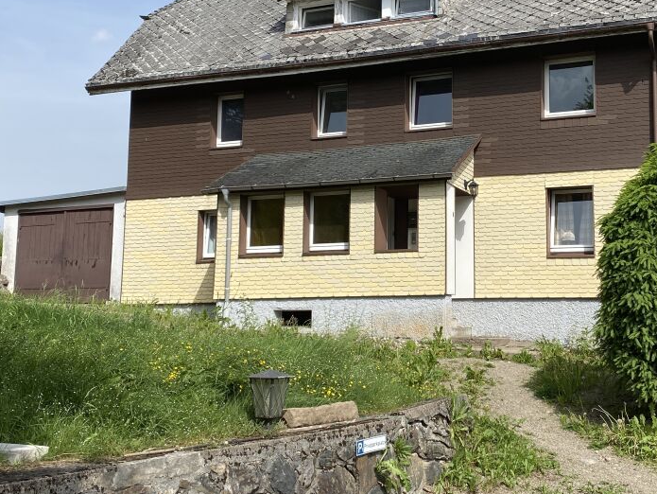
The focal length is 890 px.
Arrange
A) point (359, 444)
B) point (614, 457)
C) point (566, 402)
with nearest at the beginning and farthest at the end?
point (359, 444), point (614, 457), point (566, 402)

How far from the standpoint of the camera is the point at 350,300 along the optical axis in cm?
1773

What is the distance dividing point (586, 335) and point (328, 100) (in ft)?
27.6

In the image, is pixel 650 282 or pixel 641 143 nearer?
pixel 650 282

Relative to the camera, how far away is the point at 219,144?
2118cm

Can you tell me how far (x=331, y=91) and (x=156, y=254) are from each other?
5.55 metres

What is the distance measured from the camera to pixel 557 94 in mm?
17802

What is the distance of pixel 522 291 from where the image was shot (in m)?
17.3

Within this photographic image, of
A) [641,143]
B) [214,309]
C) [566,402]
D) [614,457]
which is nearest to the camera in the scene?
[614,457]

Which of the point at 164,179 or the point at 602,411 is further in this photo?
the point at 164,179

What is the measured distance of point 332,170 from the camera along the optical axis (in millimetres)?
18178

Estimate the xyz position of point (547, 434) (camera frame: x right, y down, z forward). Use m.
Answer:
(2.48, 2.13, 10.02)

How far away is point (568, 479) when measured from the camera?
8.80m

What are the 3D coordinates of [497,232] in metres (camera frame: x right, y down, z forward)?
(3.39, -0.29, 17.72)

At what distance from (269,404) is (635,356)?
4513mm

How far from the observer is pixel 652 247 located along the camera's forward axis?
9.70m

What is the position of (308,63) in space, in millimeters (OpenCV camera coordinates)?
(-425, -3983, 19489)

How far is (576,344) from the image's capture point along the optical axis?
52.1 feet

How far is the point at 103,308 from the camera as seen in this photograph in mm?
12929

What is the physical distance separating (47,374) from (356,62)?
13.4m

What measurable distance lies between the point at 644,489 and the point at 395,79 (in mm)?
12382

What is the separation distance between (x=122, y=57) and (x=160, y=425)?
17639mm

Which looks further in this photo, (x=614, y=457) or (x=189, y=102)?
(x=189, y=102)
